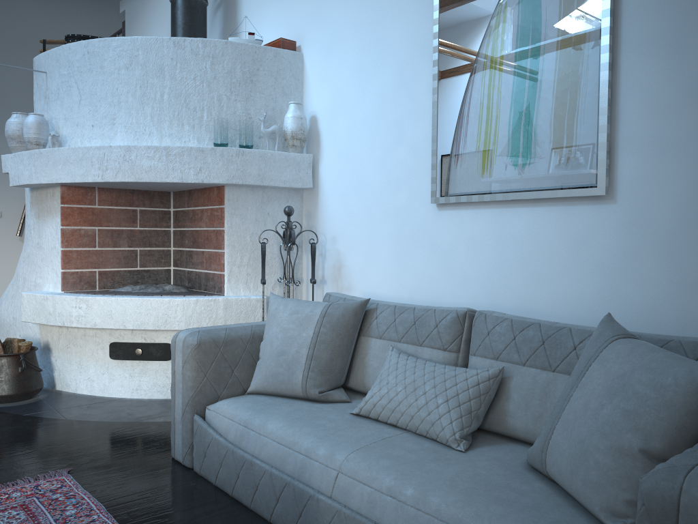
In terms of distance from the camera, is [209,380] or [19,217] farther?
[19,217]

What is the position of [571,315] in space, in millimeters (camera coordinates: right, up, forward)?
(980, -236, 2662)

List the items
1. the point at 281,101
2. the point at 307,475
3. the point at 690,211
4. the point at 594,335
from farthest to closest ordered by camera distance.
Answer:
the point at 281,101 → the point at 690,211 → the point at 307,475 → the point at 594,335

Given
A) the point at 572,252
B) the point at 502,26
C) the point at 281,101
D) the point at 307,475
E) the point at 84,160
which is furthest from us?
the point at 281,101

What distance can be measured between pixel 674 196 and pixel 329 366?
1528 millimetres

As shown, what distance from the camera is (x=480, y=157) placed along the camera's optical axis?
2981 millimetres

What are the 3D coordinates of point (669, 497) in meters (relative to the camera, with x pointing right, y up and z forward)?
(0.59, -0.44, 1.12)

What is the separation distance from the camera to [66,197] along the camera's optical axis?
4012 mm

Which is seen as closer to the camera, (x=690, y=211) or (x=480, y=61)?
(x=690, y=211)

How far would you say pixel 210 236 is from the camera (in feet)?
13.3

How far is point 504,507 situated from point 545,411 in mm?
480

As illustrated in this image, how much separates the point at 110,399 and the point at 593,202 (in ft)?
10.1

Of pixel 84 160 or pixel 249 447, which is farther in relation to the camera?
pixel 84 160

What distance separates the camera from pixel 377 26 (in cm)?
358

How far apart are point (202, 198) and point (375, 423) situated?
2.40 m

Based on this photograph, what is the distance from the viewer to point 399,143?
3.46 m

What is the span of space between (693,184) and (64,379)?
382 cm

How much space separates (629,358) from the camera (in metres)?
1.60

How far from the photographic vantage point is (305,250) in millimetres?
4179

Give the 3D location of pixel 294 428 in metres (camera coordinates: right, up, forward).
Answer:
(-0.21, -0.62, 2.26)

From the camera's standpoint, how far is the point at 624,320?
2.48 m

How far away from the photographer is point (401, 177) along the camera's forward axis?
345cm

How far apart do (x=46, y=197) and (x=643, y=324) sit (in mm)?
3738
